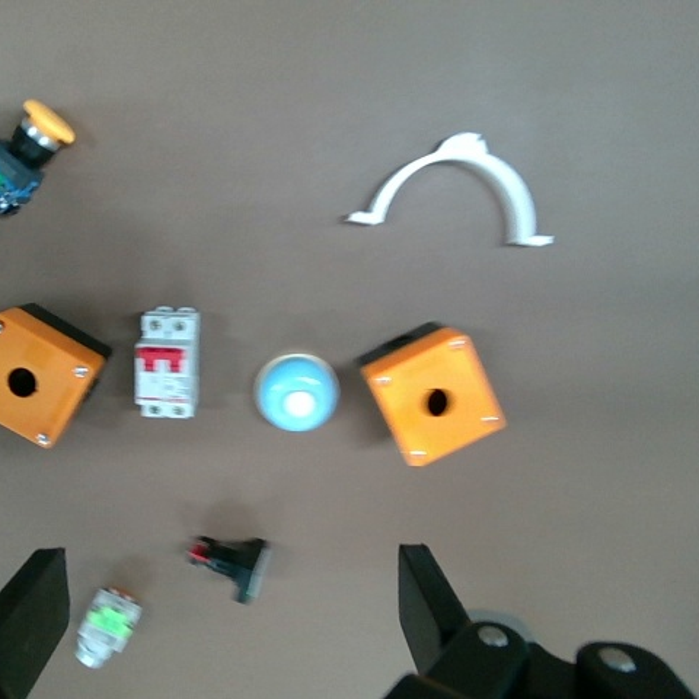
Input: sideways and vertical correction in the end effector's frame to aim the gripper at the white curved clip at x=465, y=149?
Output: right 6.2 in; up 7.0 in
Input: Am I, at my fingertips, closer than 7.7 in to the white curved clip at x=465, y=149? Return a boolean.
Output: false
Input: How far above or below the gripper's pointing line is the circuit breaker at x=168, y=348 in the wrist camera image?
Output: up 1.4 in
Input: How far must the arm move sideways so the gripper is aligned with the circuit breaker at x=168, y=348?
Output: left 2.2 in
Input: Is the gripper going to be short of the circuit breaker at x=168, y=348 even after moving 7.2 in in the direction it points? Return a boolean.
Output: true
